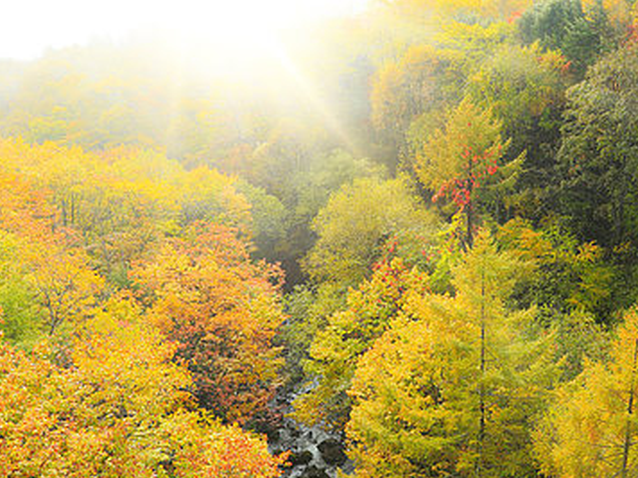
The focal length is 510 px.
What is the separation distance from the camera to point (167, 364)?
25.7 m

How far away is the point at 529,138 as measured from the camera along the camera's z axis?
37.2 meters

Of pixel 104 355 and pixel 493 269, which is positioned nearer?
pixel 493 269

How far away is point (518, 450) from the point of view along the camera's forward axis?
1773cm

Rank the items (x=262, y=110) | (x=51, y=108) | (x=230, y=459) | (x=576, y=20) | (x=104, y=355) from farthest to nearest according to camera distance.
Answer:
(x=51, y=108) > (x=262, y=110) > (x=576, y=20) > (x=104, y=355) > (x=230, y=459)

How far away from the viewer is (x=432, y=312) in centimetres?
1773

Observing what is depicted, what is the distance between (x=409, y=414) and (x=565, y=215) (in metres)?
22.0

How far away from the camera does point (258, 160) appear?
5702 cm

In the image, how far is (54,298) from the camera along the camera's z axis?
28925 mm

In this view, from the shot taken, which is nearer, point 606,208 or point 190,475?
point 190,475

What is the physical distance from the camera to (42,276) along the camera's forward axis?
95.6 ft

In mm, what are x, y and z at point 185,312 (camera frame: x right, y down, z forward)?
(-6579, 3763, 27679)

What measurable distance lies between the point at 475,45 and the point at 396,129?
420 inches

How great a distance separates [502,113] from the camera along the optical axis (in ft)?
118

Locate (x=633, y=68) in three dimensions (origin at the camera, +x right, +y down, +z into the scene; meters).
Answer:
(19.64, -10.69, 29.41)

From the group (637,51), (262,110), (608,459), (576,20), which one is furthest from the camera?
(262,110)

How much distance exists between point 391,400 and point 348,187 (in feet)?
90.4

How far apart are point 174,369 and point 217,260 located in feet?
43.7

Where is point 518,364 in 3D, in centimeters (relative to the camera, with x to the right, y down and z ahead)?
(725, 455, 1761)

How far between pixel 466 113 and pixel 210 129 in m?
42.6

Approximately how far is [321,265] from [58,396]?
23.2 meters

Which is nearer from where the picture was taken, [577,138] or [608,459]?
[608,459]
